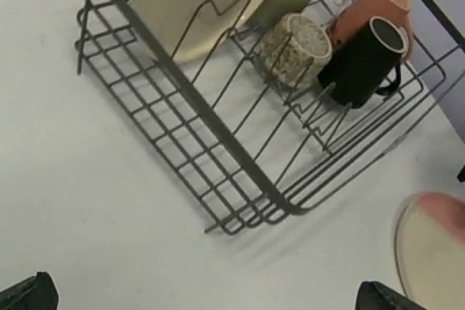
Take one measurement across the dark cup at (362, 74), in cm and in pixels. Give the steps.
Actual span ≈ 9.7 cm
Edges: (335, 99), (405, 35)
Span in the image = √((405 − 335)² + (99 − 35)²) = 95 px
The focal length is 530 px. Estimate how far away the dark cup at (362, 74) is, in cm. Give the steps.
Depth = focal length × actual span / span in the image = 530 × 9.7 / 95 = 54.1 cm
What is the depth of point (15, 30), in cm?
44.5
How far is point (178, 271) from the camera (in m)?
0.42
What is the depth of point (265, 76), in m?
0.56
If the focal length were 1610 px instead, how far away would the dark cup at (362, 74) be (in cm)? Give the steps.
Depth = focal length × actual span / span in the image = 1610 × 9.7 / 95 = 164.4 cm
